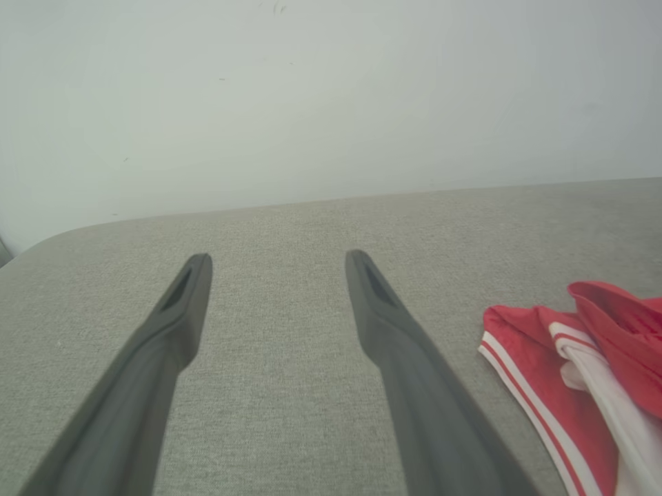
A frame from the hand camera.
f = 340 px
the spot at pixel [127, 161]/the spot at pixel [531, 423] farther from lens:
spot at pixel [127, 161]
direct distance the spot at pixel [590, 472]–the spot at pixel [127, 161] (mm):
729
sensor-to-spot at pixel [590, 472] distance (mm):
179
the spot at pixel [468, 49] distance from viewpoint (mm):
556
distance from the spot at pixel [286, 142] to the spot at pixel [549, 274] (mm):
456
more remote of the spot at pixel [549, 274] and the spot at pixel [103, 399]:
spot at pixel [549, 274]
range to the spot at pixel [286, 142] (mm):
606
